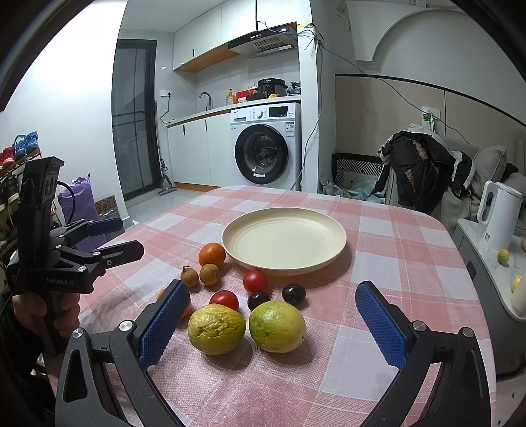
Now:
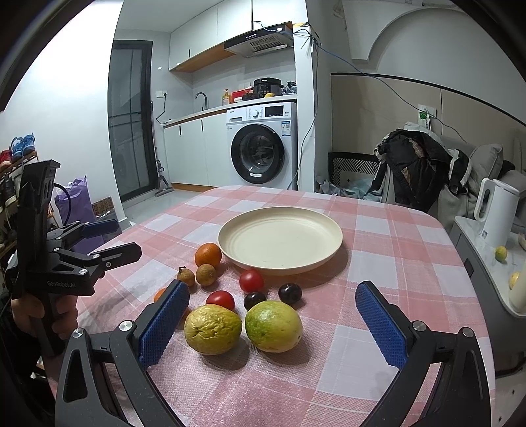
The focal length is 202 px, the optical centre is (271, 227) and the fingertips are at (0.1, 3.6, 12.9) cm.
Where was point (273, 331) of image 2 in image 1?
[277, 331]
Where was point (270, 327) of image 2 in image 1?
[274, 327]
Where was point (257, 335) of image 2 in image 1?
[261, 335]
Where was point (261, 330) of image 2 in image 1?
[265, 330]
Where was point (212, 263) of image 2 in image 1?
[215, 263]
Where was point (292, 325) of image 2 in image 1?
[296, 326]
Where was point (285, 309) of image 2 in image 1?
[289, 309]
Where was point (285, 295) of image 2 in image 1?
[289, 295]
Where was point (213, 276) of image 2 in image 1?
[217, 276]
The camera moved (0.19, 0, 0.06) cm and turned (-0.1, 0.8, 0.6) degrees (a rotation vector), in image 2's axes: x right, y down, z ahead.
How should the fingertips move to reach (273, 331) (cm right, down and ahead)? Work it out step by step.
In image 1: (277, 331)
Lens distortion: small
Without the rotation = (277, 331) rotated by (0.1, -0.8, -0.6) degrees = (275, 330)
Parallax in x = 275 − 273 = 2 px, too small to triangulate
Depth by eye ≈ 14.1 cm
Right of the camera ≈ 0.1 cm
Down from the camera ≈ 8.0 cm
From the fingertips = (right, down, depth) − fingertips = (0.1, 8.0, 14.1) − (0.1, 3.6, 12.9) = (0.0, 4.4, 1.2) cm
Between the fingers? no
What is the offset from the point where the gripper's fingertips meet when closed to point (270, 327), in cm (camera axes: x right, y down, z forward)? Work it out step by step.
In image 1: (274, 327)
Lens distortion: small
Without the rotation = (274, 327) rotated by (0.1, -0.8, -0.6) degrees = (272, 327)
Parallax in x = 272 − 270 = 2 px, too small to triangulate
Depth by eye ≈ 14.3 cm
Right of the camera ≈ -0.1 cm
Down from the camera ≈ 7.7 cm
From the fingertips = (right, down, depth) − fingertips = (-0.1, 7.7, 14.3) − (0.1, 3.6, 12.9) = (-0.2, 4.1, 1.4) cm
Between the fingers? no
